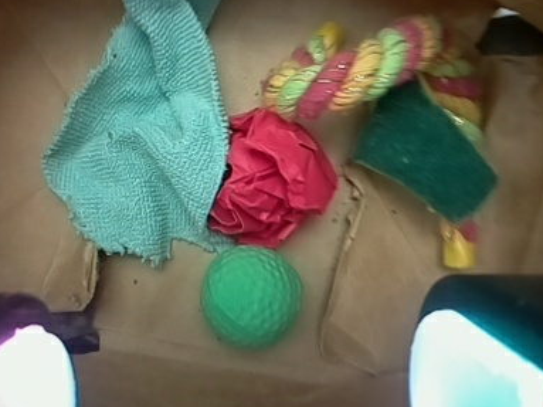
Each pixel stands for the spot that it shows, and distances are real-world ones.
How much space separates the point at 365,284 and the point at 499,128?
86 millimetres

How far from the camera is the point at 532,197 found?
0.19 m

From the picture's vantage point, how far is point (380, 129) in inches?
7.06

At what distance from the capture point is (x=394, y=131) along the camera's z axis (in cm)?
17.7

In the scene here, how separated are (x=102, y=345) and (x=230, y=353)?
0.06 metres

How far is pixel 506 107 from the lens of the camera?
0.20m

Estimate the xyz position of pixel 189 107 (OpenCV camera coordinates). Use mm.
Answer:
(-33, -38, 184)

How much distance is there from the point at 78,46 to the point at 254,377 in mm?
172

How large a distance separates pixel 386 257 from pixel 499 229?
47 mm

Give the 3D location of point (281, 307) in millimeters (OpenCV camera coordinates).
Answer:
(4, 38, 178)

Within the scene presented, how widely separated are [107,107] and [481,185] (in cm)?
14.9

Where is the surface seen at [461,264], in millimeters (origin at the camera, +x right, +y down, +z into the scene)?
(77, 25, 199)

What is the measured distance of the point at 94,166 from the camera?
0.19m

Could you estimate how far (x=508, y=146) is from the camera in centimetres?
19.7

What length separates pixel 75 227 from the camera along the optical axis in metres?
0.20

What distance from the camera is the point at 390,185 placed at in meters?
0.21

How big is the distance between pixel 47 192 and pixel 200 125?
8.2cm

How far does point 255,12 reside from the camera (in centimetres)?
20.1
